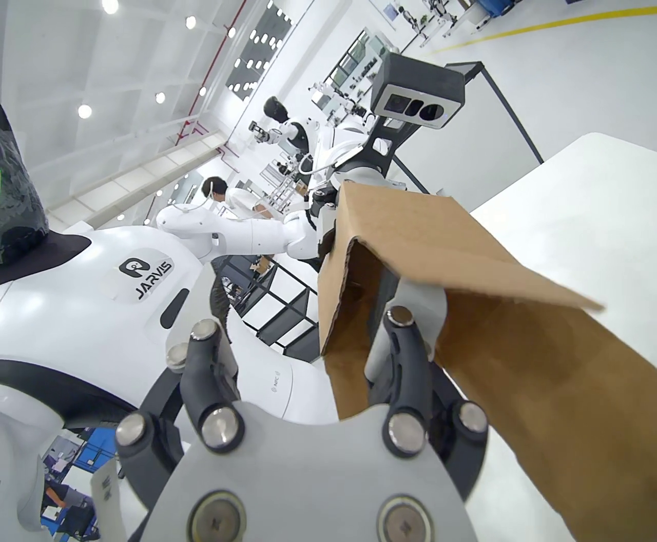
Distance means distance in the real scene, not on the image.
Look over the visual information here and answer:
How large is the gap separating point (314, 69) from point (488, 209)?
698.3cm

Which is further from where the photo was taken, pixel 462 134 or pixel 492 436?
pixel 462 134

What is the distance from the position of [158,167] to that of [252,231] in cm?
637.8

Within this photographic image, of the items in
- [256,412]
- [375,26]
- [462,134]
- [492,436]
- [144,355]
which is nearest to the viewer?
[256,412]

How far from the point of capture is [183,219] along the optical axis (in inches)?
20.63

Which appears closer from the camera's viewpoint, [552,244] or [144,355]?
[144,355]

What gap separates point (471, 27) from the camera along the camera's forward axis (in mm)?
3907

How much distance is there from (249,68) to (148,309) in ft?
25.641

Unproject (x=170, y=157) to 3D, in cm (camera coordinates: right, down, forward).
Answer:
(-364.1, -245.8, 581.6)

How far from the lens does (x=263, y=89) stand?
629.9 cm

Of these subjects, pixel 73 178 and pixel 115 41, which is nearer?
pixel 115 41

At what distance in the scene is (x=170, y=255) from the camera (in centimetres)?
37.6

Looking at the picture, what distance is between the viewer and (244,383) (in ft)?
1.341

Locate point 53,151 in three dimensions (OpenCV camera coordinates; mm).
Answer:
(-4254, -1719, 3589)

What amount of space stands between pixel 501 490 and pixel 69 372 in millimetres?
553

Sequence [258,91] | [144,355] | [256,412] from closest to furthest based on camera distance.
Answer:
[256,412] < [144,355] < [258,91]

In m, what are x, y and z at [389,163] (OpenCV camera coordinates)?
(0.076, -0.110, 0.280)

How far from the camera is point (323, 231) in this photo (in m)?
0.188

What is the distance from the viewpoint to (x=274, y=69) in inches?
237.92

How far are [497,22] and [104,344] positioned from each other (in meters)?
5.694

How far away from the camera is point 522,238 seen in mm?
517

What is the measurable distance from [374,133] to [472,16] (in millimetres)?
5611

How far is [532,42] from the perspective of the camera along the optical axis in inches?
91.30
